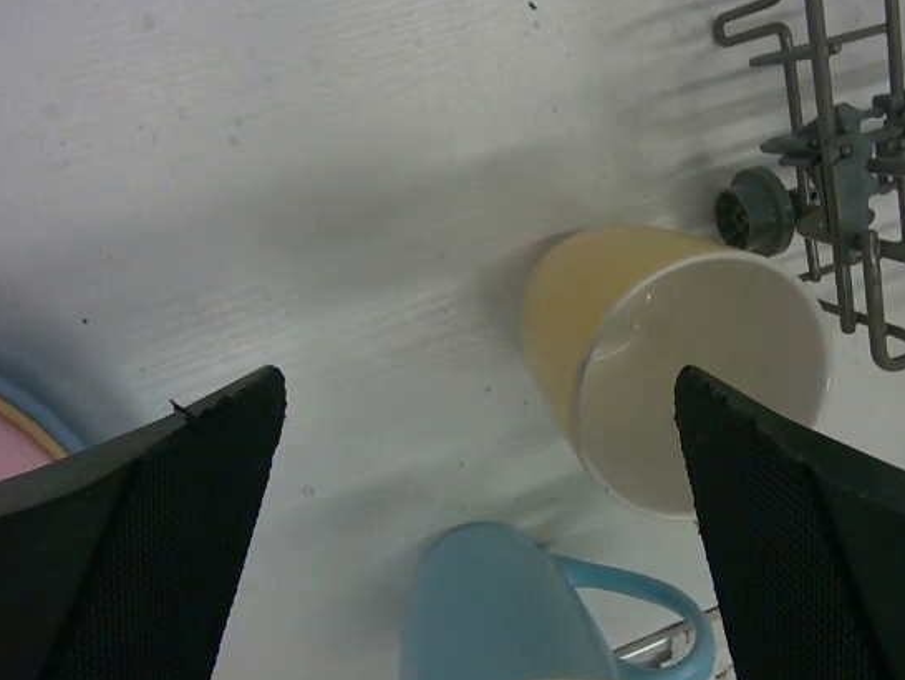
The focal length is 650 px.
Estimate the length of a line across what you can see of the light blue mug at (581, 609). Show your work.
Actual span ~ 11.5 cm
Edges: (406, 609), (700, 609)
Apparent span = 700 - 406 = 294 px
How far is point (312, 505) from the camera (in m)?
0.27
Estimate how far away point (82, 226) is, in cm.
22.5
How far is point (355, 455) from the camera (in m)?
0.27
